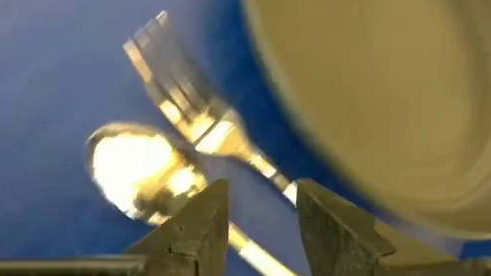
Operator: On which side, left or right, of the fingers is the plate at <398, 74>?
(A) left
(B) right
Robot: B
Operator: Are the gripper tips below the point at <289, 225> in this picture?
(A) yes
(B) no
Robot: B
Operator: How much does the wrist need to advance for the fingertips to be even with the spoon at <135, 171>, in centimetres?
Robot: 2.2 cm
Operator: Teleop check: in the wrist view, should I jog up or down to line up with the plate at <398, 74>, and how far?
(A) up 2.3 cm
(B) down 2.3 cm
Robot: A
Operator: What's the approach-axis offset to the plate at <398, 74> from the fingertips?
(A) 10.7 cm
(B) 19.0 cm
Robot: A
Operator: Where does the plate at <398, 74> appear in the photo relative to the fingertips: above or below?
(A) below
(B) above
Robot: B
